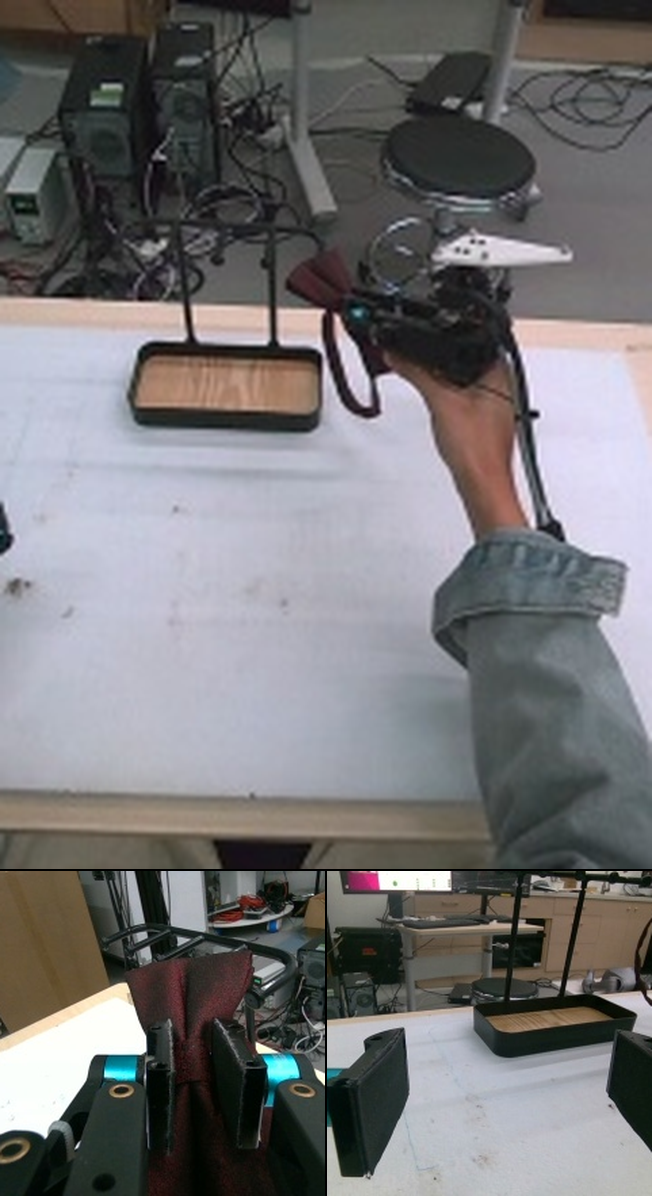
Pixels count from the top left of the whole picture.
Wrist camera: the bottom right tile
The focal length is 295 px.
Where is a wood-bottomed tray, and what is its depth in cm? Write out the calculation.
Location: (552, 1036)
Edges: (476, 1032), (635, 1017)
Span in the image = √((635 − 476)² + (1032 − 1017)²) = 160 px
True span ≈ 20.2 cm
Depth = focal length × true span ÷ span in the image = 295 × 20.2 ÷ 160 = 37.2 cm
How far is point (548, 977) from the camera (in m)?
3.155
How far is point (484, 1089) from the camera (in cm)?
28.0
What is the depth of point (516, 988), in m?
1.344
